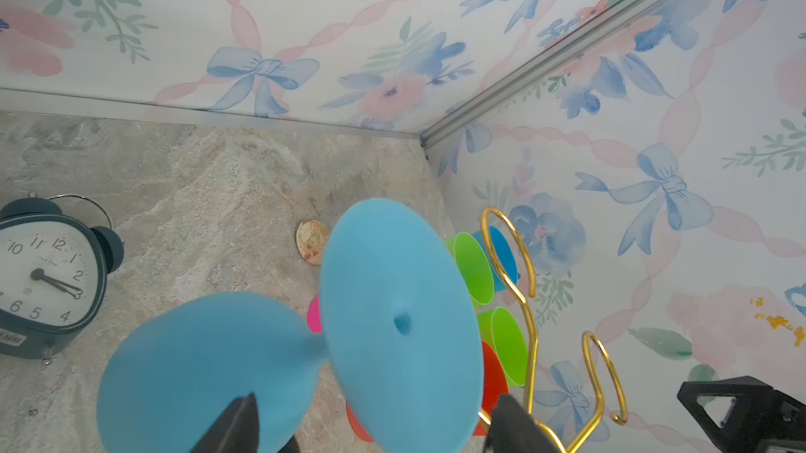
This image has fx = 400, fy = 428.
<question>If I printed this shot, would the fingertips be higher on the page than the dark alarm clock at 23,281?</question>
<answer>No.</answer>
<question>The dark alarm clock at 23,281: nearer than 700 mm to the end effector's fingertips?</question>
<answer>Yes.</answer>
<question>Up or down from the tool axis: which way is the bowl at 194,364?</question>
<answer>Down.</answer>
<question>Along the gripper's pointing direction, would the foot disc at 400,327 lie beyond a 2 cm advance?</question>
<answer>Yes.</answer>
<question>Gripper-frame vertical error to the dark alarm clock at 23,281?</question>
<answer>7.8 cm down.</answer>
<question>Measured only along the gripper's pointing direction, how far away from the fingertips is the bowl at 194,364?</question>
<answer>5.8 cm.</answer>
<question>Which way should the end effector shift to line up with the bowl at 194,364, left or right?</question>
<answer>Left.</answer>
